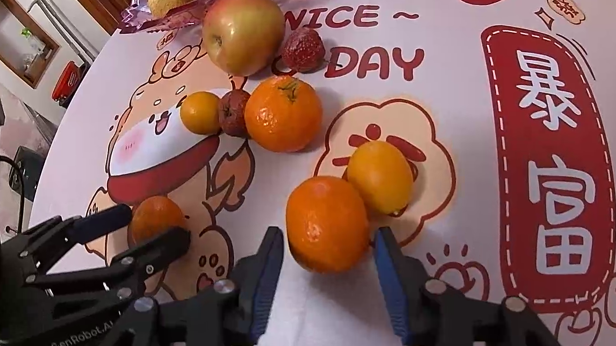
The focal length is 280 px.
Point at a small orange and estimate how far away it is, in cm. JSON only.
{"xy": [326, 214], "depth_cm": 10.9}
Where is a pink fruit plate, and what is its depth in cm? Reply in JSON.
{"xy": [140, 16], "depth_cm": 24.4}
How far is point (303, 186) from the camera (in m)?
0.122
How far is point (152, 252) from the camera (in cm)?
12.2
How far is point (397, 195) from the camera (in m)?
0.126
